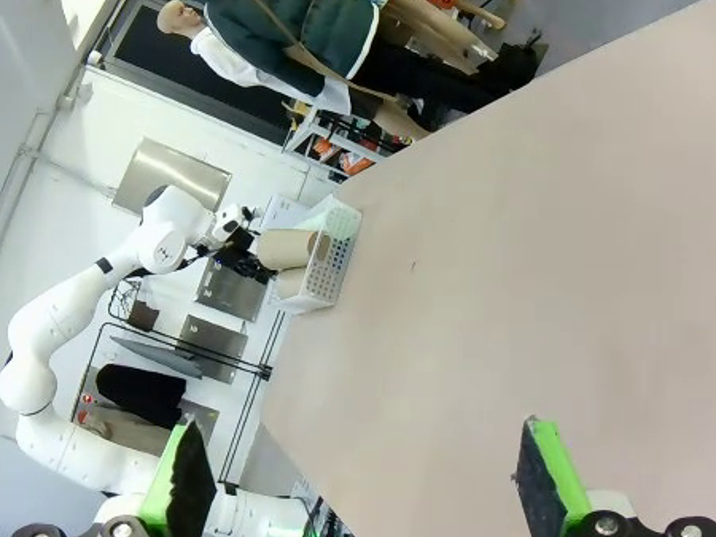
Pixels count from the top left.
[request] Depth to the spot at pixel 207,177, please. Give it in m. Tell me briefly.
[reply] I'd say 4.25 m.
[request] Depth estimate for the spot at pixel 11,88, please. Give it in m. Tell me briefly.
[reply] I'd say 2.90 m.
[request] Between the spot at pixel 497,148 and the spot at pixel 382,50, which is at greater depth? Tell me briefly.
[reply] The spot at pixel 382,50 is deeper.
[request] Checking: how far is the spot at pixel 497,148 from the spot at pixel 346,126? Give it in m. Tell me briefly.
[reply] Around 2.73 m, point to point.
[request] Let me know the depth of the spot at pixel 304,96. Give it in m. Tell me briefly.
[reply] Depth: 2.49 m.
[request] Give the depth of the spot at pixel 377,137 relative to the camera. Give it in m. Tell me briefly.
[reply] Approximately 3.38 m.
